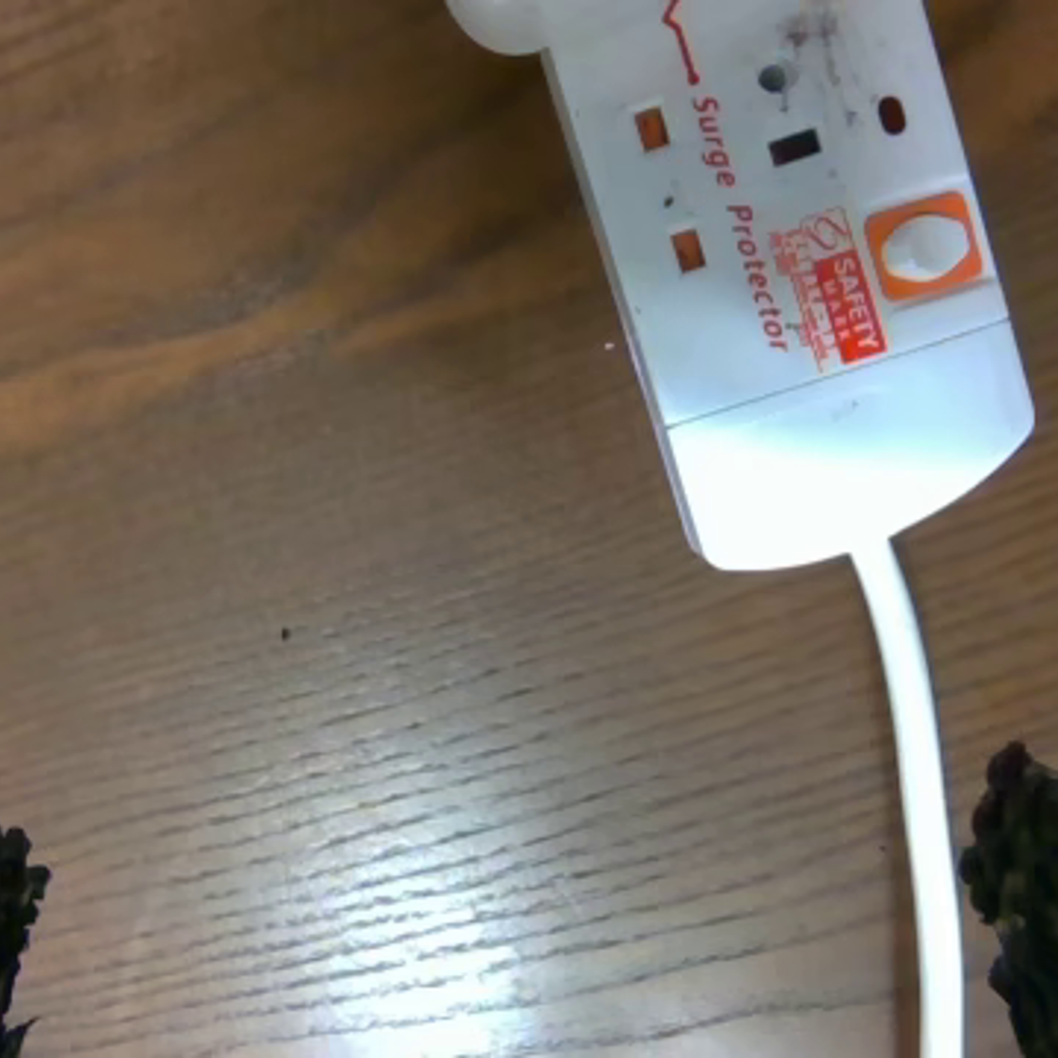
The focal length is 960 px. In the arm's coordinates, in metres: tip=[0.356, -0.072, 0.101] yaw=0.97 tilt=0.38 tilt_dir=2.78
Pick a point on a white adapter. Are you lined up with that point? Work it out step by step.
White adapter: at (759, 130)
Where the gripper would land: (514, 657)
Offset right in the picture ≈ 0.044 m
Offset up in the picture ≈ 0.099 m
Picture right, in the arm's axes = (cos(yaw), sin(yaw)) = (cos(0.97), sin(0.97)) = (0.565, 0.825)
Picture up, in the arm's axes = (-sin(yaw), cos(yaw)) = (-0.825, 0.565)
Move = offset right × picture right + offset up × picture up = 0.044 × (0.565, 0.825) + 0.099 × (-0.825, 0.565) = (-0.057, 0.092) m
Target = tip + move = (0.356, -0.072) + (-0.057, 0.092) = (0.299, 0.020) m
Length of the move = √((-0.057)² + 0.092²) = 0.108 m
Lined up (within 0.02 m)? 0.108 ≥ 0.02, so no
